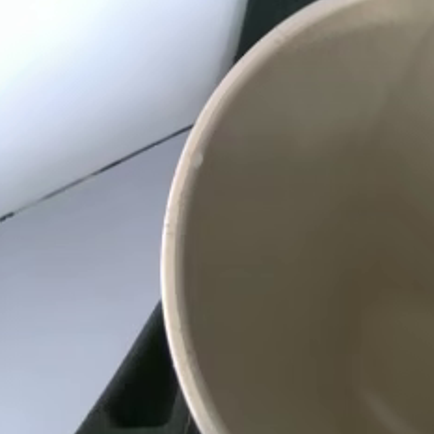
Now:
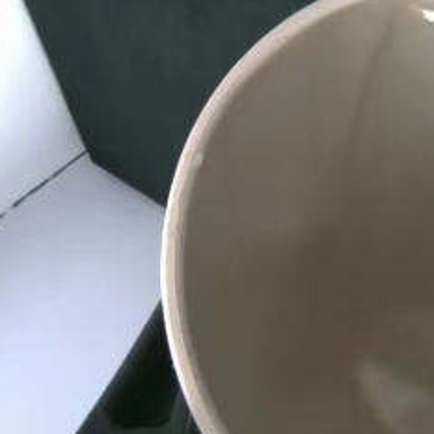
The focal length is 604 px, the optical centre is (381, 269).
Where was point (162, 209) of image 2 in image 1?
hidden
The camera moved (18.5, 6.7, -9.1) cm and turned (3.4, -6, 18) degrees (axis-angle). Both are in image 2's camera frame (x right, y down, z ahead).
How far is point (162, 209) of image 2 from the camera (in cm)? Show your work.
Same point in image 1: hidden, so can't triangulate
Depth ≈ 57.6 cm
